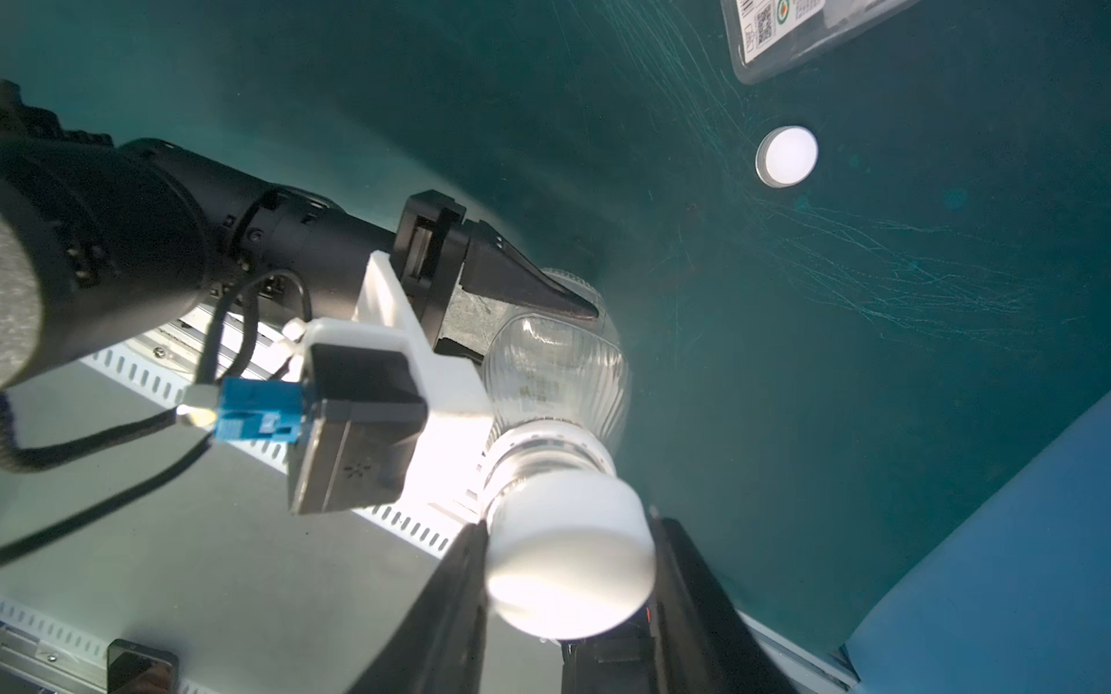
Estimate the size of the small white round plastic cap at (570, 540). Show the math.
Real size ≈ 3.5 cm
Edge pixels: (570, 470), (570, 638)
Size in the image = 638 - 470 = 168 px
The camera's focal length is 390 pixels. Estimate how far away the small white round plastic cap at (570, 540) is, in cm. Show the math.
Distance from the camera = focal length × real size / size in the image = 390 × 3.5 / 168 = 8.1 cm
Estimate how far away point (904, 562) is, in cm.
40.6
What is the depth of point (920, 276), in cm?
32.5
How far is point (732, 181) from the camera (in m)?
0.31
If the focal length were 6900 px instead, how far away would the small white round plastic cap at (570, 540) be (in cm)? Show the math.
Distance from the camera = focal length × real size / size in the image = 6900 × 3.5 / 168 = 143.8 cm
